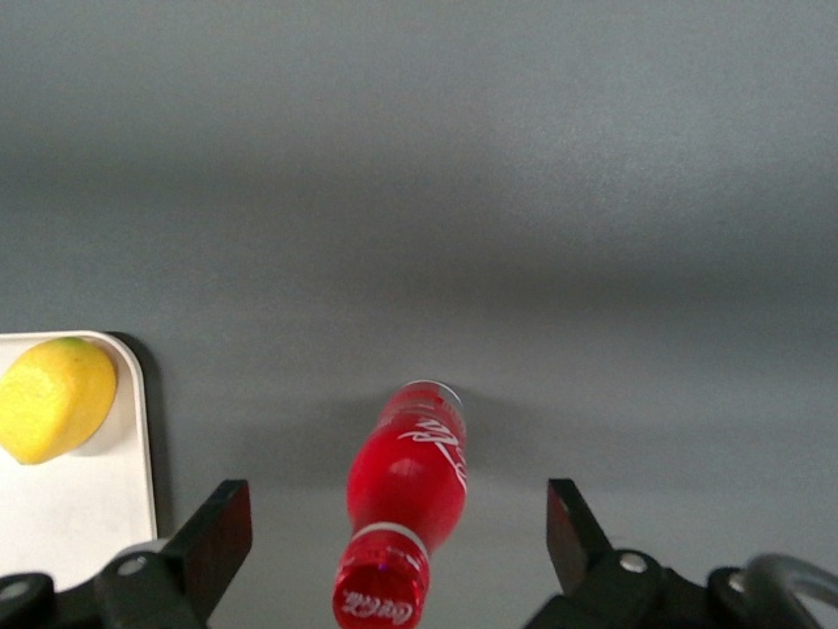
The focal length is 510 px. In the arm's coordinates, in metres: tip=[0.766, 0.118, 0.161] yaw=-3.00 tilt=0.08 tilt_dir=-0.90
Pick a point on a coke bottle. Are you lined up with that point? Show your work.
Coke bottle: pixel (403, 484)
Going straight down, the gripper lands at: (404, 447)
Offset right in the image ≈ 0.002 m
Offset up in the image ≈ -0.007 m
Image right, in the arm's axes = (cos(yaw), sin(yaw)) = (cos(-3.00), sin(-3.00)) = (-0.990, -0.141)
Image up, in the arm's axes = (-sin(yaw), cos(yaw)) = (0.141, -0.990)
Move = offset right × image right + offset up × image up = 0.002 × (-0.990, -0.141) + (-0.007) × (0.141, -0.990) = (-0.003, 0.007) m
New position = tip + move = (0.766, 0.118) + (-0.003, 0.007) = (0.763, 0.125) m
Length of the move = √((-0.003)² + 0.007²) = 0.008 m
Lined up (within 0.02 m)? 0.008 < 0.02, so yes
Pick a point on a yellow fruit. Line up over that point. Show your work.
Yellow fruit: pixel (53, 397)
Going straight down, the gripper lands at: (404, 447)
Offset right in the image ≈ -0.204 m
Offset up in the image ≈ 0.004 m
Image right, in the arm's axes = (cos(yaw), sin(yaw)) = (cos(-3.00), sin(-3.00)) = (-0.990, -0.141)
Image up, in the arm's axes = (-sin(yaw), cos(yaw)) = (0.141, -0.990)
Move = offset right × image right + offset up × image up = -0.204 × (-0.990, -0.141) + 0.004 × (0.141, -0.990) = (0.203, 0.025) m
New position = tip + move = (0.766, 0.118) + (0.203, 0.025) = (0.969, 0.143) m
Length of the move = √(0.203² + 0.025²) = 0.205 m
Lined up to begin with (within 0.02 m)? 0.205 ≥ 0.02, so no
